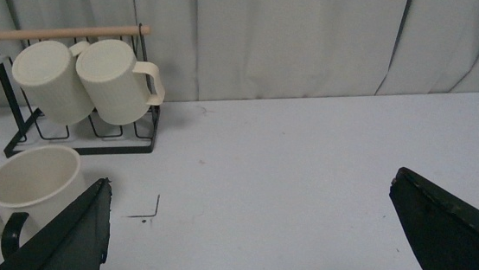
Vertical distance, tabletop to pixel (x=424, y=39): 12.9 centimeters.
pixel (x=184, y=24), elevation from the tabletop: 16.4 centimeters.
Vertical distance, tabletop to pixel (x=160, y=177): 0.0 centimeters.
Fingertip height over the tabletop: 26.3 centimeters.
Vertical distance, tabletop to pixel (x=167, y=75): 6.4 centimeters.
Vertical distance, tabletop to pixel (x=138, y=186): 0.0 centimeters.
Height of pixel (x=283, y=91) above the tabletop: 2.0 centimeters.
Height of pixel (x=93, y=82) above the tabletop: 14.3 centimeters.
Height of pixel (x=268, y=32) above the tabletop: 14.4 centimeters.
